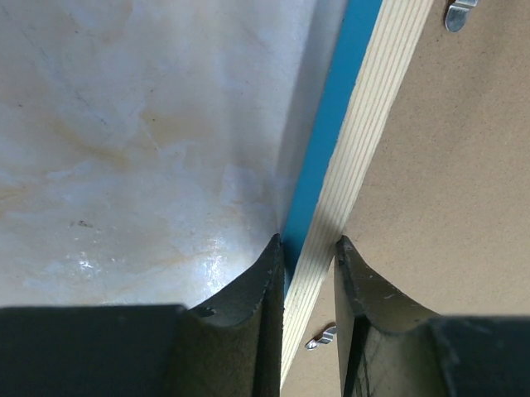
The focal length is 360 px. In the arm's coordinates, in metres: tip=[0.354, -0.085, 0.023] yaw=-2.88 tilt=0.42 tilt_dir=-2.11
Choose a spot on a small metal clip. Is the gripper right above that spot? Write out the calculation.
Small metal clip: at (454, 28)
Where the gripper would land: (312, 244)
Offset right in the picture ≈ 0.048 m
Offset up in the picture ≈ 0.081 m
Picture right, in the arm's axes = (cos(yaw), sin(yaw)) = (cos(-2.88), sin(-2.88)) = (-0.966, -0.259)
Picture up, in the arm's axes = (-sin(yaw), cos(yaw)) = (0.259, -0.966)
Move = offset right × picture right + offset up × picture up = 0.048 × (-0.966, -0.259) + 0.081 × (0.259, -0.966) = (-0.025, -0.091) m
Goal = tip + move = (0.354, -0.085) + (-0.025, -0.091) = (0.329, -0.176) m
Distance to move = √((-0.025)² + (-0.091)²) = 0.094 m
Lined up (within 0.02 m)? 0.094 ≥ 0.02, so no
